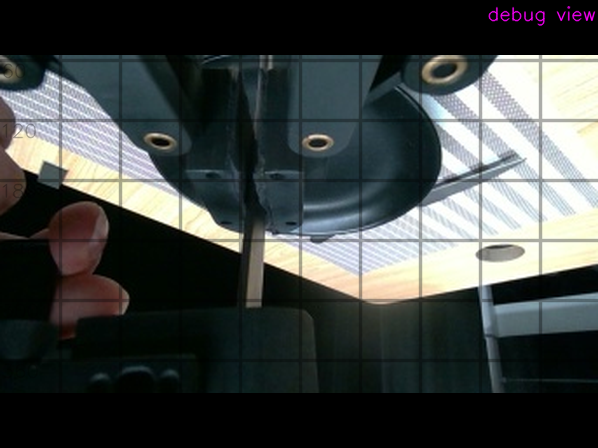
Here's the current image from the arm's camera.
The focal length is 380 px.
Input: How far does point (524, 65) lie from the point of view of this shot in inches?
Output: Its depth is about 8.4 inches.
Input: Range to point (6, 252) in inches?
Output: 3.6 inches, roughly.
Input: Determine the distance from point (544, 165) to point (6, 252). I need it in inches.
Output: roughly 12.8 inches
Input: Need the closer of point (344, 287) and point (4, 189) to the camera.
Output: It looks like point (4, 189) is nearer.
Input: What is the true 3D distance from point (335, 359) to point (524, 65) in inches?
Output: It comes to 53.7 inches.
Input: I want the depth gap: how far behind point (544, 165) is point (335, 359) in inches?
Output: Close to 45.4 inches.
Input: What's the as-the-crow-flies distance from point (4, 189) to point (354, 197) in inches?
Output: Just about 10.5 inches.
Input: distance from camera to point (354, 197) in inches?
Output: 12.9 inches from the camera.
